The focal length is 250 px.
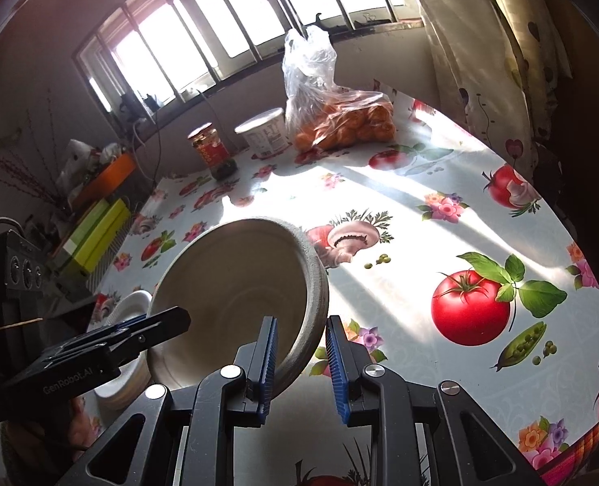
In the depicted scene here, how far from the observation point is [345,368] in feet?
0.256

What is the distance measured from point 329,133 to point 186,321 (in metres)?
0.385

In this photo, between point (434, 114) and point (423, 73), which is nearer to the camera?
point (434, 114)

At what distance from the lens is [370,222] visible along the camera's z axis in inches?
10.46

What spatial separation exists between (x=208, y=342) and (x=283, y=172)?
347mm

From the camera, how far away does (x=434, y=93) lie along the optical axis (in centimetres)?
57.3

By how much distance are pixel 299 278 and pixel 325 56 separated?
0.334 metres

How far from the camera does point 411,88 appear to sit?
22.67 inches

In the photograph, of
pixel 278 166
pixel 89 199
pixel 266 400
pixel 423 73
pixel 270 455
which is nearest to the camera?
pixel 266 400

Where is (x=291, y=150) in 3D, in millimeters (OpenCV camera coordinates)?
(-18, -205, 524)

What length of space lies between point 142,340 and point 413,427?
0.147m

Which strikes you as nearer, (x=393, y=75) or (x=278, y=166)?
(x=278, y=166)

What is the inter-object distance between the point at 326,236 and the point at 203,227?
0.251 m

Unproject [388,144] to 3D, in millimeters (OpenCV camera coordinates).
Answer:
(149, -167, 378)

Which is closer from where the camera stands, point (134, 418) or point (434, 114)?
point (134, 418)

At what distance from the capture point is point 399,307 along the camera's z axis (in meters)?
0.184

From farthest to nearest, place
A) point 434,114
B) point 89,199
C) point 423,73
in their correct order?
point 89,199 > point 423,73 > point 434,114

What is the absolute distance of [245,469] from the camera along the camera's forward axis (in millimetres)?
127

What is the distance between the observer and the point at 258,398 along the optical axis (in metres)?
0.067

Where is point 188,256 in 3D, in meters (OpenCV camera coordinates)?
(-0.086, 0.010, 0.179)

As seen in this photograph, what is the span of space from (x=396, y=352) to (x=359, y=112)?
0.381 m

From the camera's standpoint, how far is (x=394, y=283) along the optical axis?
201 millimetres

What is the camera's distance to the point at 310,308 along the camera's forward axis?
0.112 meters
